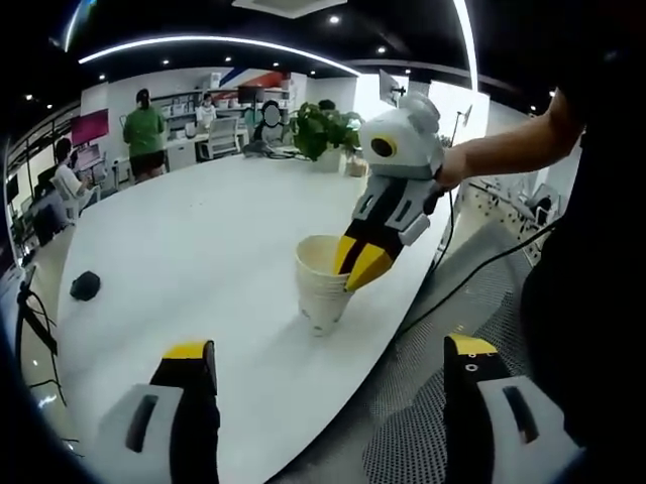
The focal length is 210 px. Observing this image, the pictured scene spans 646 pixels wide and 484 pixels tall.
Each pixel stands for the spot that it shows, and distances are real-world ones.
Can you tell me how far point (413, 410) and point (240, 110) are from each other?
20.587ft

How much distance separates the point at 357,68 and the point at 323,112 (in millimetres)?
5843

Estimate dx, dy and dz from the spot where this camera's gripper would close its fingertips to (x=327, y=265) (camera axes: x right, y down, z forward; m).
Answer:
(0.002, -0.022, 0.132)

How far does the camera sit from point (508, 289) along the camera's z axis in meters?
0.176

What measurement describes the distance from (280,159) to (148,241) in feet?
2.773

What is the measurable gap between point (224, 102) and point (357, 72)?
382.4cm

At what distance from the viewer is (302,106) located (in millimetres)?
842

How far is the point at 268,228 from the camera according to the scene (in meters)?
0.468

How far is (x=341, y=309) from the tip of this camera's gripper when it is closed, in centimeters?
11.6

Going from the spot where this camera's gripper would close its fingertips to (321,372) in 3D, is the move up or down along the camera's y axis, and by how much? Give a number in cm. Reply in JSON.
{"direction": "down", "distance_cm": 10.2}

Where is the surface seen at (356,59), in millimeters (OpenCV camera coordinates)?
(777, -4844, 4094)

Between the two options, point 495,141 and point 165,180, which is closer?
point 495,141

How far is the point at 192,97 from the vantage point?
3.479m

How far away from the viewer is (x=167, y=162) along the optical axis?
6.635 ft

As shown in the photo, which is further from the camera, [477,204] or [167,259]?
[477,204]

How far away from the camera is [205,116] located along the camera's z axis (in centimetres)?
308.7

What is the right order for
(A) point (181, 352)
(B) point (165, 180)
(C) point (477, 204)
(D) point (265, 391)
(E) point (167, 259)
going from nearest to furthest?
(A) point (181, 352) < (D) point (265, 391) < (E) point (167, 259) < (B) point (165, 180) < (C) point (477, 204)

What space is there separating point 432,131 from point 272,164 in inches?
36.59

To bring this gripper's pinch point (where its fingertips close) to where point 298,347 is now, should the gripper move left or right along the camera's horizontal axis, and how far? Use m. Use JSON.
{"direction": "left", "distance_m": 0.034}

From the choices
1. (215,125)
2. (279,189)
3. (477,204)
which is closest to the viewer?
(279,189)

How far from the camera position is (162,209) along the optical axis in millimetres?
510

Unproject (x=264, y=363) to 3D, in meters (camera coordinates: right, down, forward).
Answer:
(-0.074, 0.144, 0.217)

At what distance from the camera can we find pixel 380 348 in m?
0.247

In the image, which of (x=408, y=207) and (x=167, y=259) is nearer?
(x=408, y=207)

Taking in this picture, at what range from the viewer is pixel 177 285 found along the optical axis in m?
0.292

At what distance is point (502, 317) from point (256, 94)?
458.1cm

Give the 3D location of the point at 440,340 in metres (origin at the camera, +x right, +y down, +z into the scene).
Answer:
(0.145, 0.126, 0.225)
